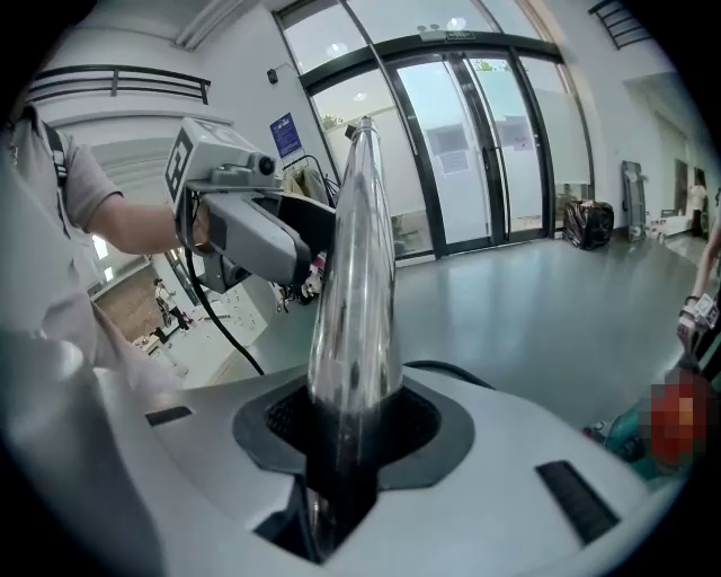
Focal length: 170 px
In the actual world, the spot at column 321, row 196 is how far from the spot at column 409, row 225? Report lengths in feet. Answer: 3.8
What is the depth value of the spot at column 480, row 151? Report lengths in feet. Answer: 4.4
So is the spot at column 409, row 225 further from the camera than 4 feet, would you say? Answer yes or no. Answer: Yes
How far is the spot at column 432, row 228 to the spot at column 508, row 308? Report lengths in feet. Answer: 4.1
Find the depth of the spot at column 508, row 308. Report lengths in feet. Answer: 3.3
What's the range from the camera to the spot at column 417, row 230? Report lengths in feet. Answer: 6.6
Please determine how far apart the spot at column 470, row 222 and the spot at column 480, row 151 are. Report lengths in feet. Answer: 2.8
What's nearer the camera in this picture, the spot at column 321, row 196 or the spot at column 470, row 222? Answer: spot at column 321, row 196
